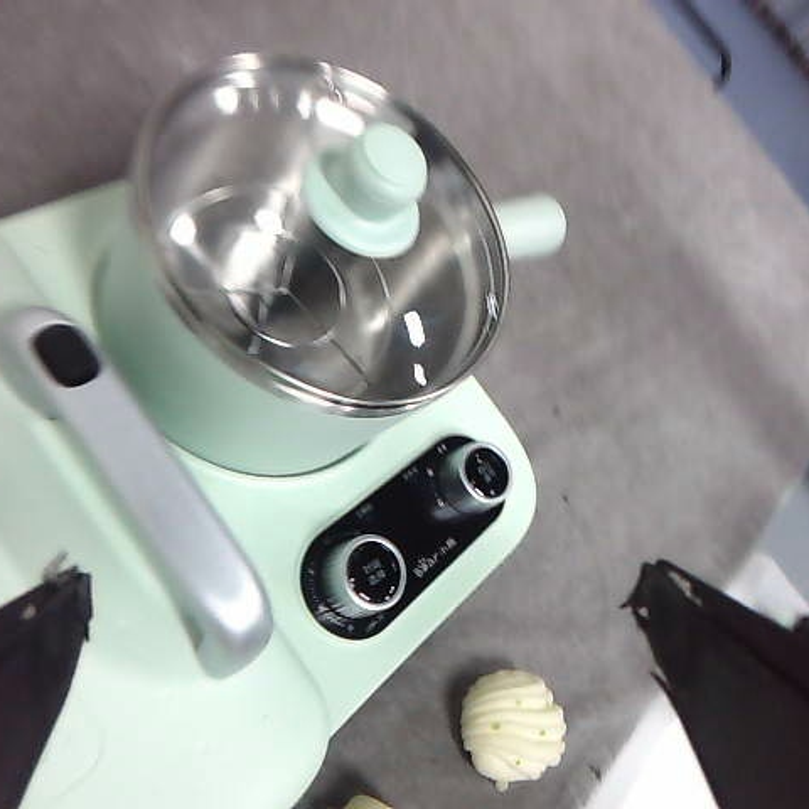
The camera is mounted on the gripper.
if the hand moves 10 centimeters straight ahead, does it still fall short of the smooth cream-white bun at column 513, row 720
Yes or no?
yes
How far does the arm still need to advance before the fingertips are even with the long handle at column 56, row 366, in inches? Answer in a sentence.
The fingertips would draw even with the long handle at column 56, row 366 after a forward move of 5.2 inches.
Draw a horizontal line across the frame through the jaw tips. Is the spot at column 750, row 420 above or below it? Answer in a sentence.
In the frame, the spot at column 750, row 420 is above the jaw tips.
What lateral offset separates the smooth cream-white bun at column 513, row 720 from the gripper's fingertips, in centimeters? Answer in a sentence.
Laterally, the smooth cream-white bun at column 513, row 720 lies away from the gripper tips by 7.3 centimeters right.
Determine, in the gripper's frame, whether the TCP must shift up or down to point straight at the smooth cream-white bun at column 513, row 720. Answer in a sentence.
To aim directly at the smooth cream-white bun at column 513, row 720, the end effector must shift, in its own frame, down.
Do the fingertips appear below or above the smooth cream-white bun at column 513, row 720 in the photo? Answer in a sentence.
In the photo, the fingertips are above the smooth cream-white bun at column 513, row 720.
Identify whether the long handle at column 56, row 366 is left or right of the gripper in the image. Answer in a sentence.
To line up with the long handle at column 56, row 366, the gripper must shift left.
